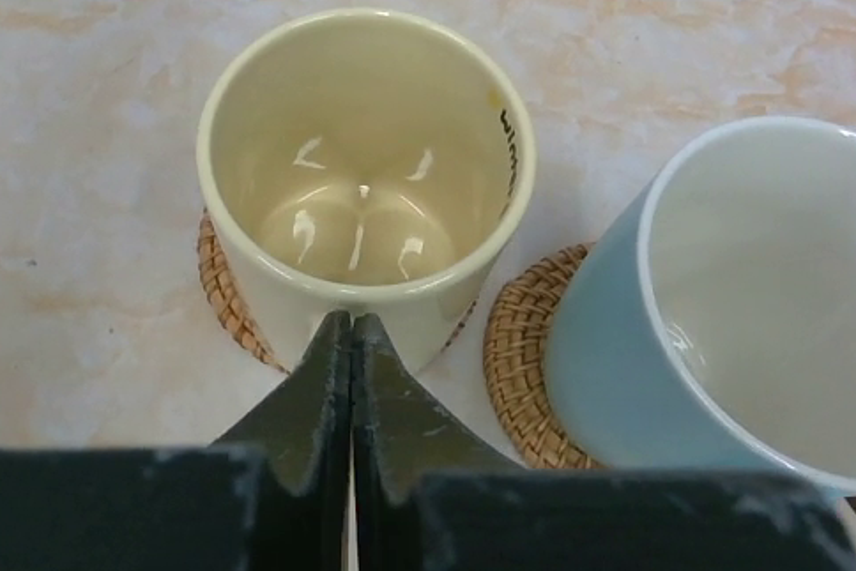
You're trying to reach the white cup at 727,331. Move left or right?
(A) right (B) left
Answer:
(A) right
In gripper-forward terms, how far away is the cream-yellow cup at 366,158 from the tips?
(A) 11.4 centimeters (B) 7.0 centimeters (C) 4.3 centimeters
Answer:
(B) 7.0 centimeters
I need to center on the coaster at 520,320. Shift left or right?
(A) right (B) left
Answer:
(A) right
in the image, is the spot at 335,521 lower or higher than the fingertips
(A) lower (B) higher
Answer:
(A) lower
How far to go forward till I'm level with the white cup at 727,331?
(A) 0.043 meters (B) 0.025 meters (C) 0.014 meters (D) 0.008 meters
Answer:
(A) 0.043 meters
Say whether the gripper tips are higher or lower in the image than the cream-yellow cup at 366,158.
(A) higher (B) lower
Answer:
(B) lower
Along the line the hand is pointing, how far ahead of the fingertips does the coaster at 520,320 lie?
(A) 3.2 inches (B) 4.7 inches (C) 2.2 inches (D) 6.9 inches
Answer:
(C) 2.2 inches
